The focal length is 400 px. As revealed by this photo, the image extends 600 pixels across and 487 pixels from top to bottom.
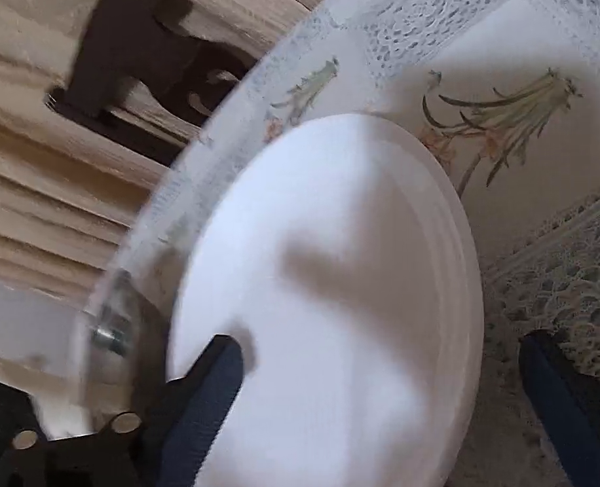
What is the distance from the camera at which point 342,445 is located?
0.152m

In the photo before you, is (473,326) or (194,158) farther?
(194,158)

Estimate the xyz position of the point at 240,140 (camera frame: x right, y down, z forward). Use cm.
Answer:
(-5.1, -8.4, 32.6)

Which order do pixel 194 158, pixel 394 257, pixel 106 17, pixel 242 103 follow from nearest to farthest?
pixel 394 257 → pixel 242 103 → pixel 194 158 → pixel 106 17

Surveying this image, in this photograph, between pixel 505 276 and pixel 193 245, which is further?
pixel 193 245

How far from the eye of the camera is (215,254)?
244mm

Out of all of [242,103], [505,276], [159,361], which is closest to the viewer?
[505,276]

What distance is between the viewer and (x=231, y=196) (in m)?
0.234

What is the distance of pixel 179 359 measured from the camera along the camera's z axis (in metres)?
0.240

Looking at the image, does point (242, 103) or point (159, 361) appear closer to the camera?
point (159, 361)

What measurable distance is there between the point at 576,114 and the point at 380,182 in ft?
0.274

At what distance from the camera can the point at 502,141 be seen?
0.135m

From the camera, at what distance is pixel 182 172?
0.406 meters

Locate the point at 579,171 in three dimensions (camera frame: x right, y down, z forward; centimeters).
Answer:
(9.0, -2.4, 10.7)

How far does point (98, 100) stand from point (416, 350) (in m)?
0.715

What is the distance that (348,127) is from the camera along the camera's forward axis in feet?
0.549

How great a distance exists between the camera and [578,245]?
10.3 cm

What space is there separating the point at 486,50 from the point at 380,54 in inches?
2.98

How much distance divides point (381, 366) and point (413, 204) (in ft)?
0.207

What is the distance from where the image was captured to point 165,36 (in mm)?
552

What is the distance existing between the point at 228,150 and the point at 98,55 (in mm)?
427

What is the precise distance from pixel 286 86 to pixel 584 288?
254 millimetres

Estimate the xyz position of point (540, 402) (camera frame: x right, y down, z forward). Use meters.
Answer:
(0.056, 0.040, 0.080)
